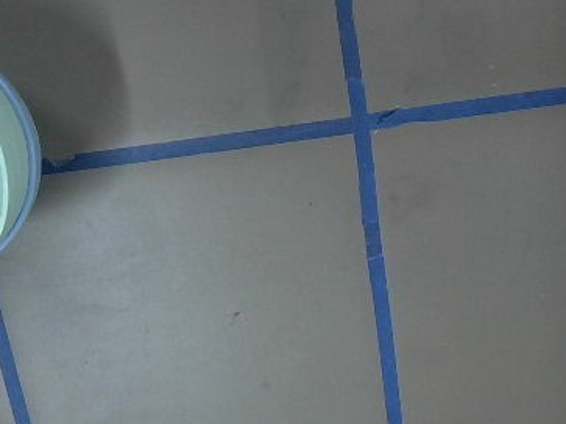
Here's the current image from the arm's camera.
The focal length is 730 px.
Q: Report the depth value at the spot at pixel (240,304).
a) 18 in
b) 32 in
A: a
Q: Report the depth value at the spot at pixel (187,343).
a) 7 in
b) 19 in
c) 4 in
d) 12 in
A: b
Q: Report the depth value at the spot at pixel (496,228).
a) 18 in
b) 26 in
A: a
